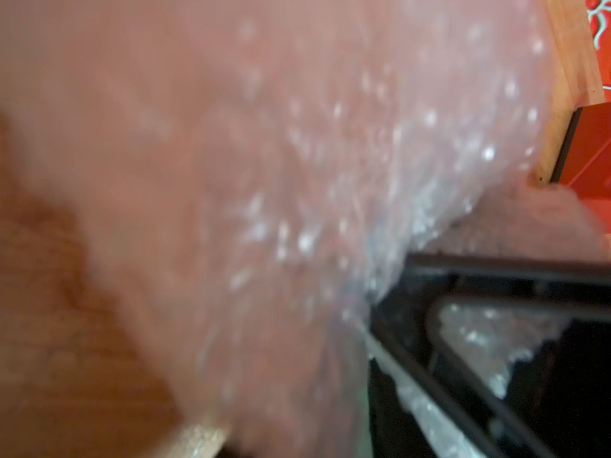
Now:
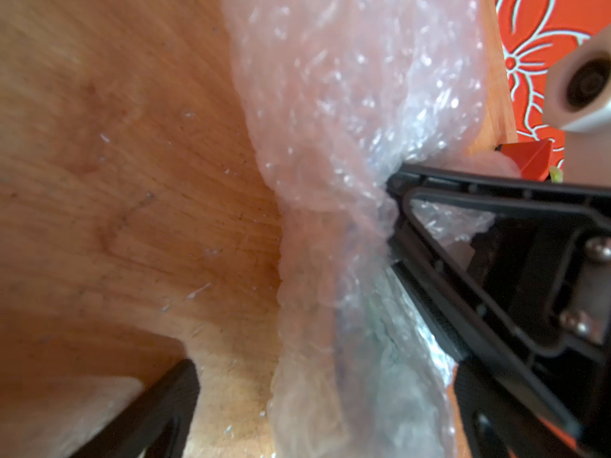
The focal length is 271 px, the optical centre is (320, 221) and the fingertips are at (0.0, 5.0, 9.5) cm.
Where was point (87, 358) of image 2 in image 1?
[66, 421]
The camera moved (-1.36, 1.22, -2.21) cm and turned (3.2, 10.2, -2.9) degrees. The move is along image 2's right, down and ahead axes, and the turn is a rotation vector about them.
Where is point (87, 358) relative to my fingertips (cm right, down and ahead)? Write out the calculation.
In image 1: (66, 421)
Lens distortion: small
Without the rotation = (66, 421) rotated by (-3.2, -10.2, 2.9) degrees = (-77, 478)
Parallax in x = -77 − 87 = -164 px
Pixels from centre = -77 − 320 = -397 px
Depth = (focal length × move right − pixels from centre × move ahead) / parallax = (271 × (-1.36) − (-397) × (-2.21)) / (-164) = (-368.56 − 877.37) / (-164) = -1245.93 / (-164) = 7.6 cm
Right of the camera ≈ -6.6 cm
Down from the camera ≈ 3.6 cm
From the fingertips = (right, down, depth) − fingertips = (-6.6, 3.6, 7.6) − (0.0, 5.0, 9.5) = (-6.6, -1.4, -1.9) cm
Would the fingertips close on that exact spot? no
